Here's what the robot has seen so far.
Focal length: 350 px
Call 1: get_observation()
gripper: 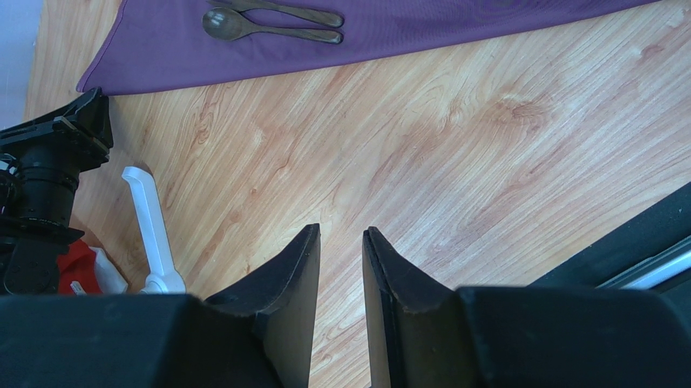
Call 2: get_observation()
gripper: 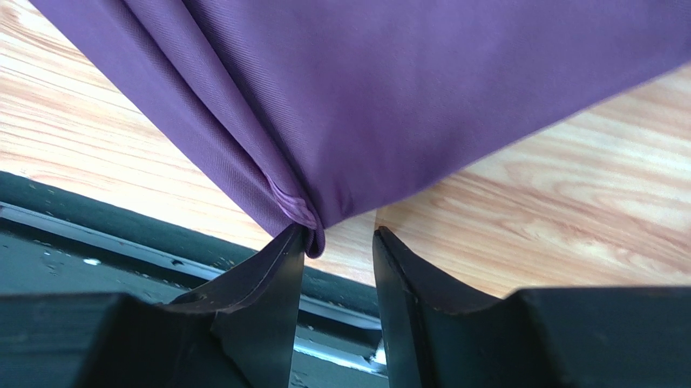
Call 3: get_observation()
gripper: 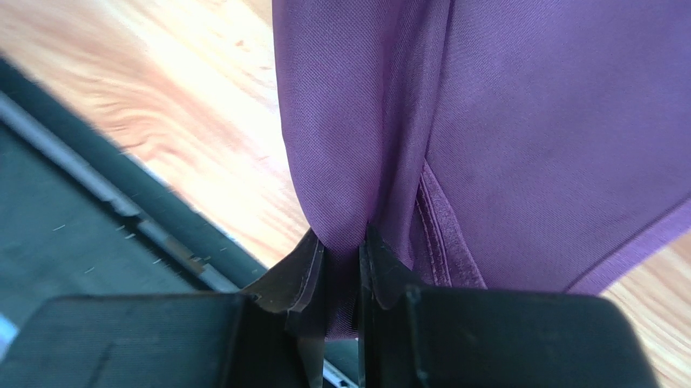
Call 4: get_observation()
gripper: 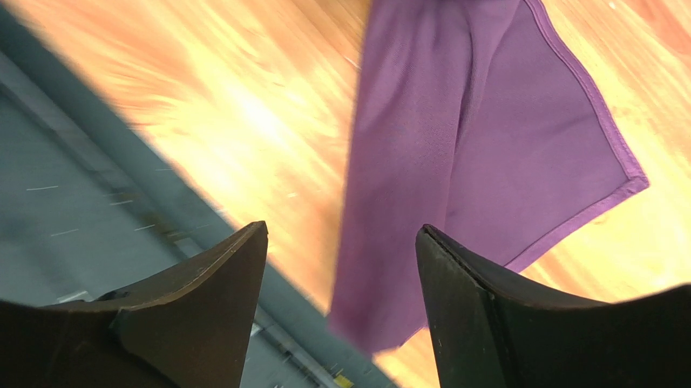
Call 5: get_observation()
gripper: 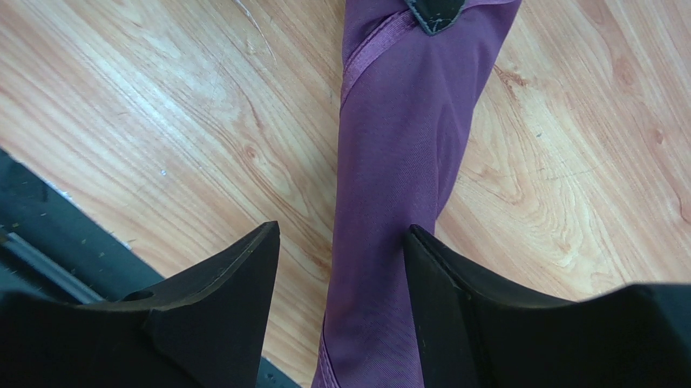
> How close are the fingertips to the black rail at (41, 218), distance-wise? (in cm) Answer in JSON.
{"answer_cm": 15.1}
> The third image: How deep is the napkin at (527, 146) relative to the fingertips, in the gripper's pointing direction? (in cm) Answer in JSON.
{"answer_cm": 1.5}
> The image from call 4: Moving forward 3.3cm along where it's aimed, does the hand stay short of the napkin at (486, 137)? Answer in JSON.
{"answer": true}
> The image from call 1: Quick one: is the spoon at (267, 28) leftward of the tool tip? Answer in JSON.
{"answer": true}
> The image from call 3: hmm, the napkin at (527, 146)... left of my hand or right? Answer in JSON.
{"answer": "right"}
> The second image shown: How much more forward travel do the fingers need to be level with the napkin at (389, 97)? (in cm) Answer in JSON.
{"answer_cm": 2.0}
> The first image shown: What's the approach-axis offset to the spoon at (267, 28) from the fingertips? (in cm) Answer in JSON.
{"answer_cm": 26.6}
